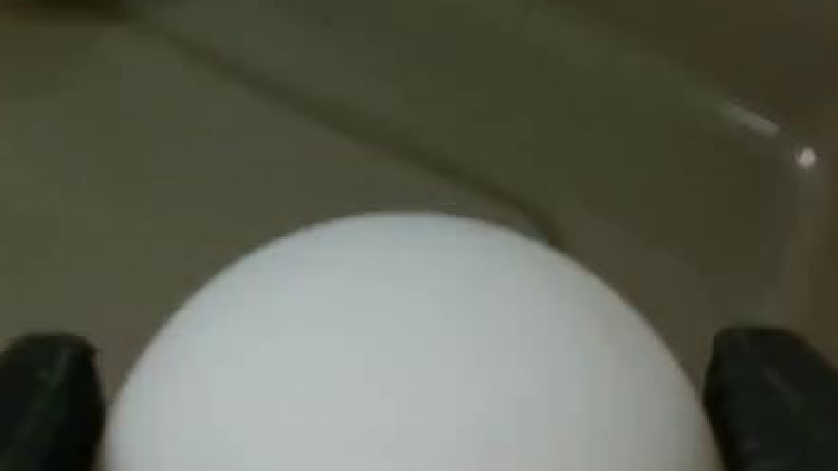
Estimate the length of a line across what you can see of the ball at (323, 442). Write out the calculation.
Real span ≈ 3.7 cm
Opposite edges: (103, 442), (715, 442)
Apparent span = 715 - 103 = 612 px
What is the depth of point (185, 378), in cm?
10.2
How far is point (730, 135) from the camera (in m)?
0.268
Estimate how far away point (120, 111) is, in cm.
25.4
